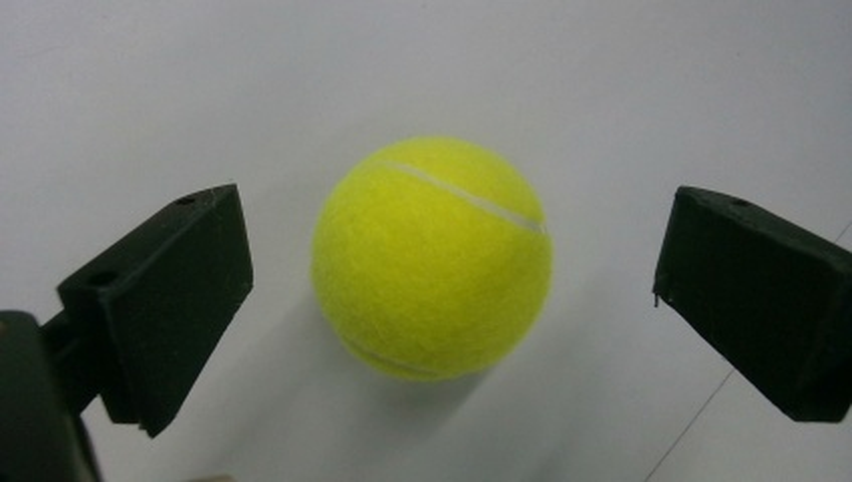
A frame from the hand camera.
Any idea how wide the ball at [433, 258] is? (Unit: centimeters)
Roughly 5.9 centimeters.
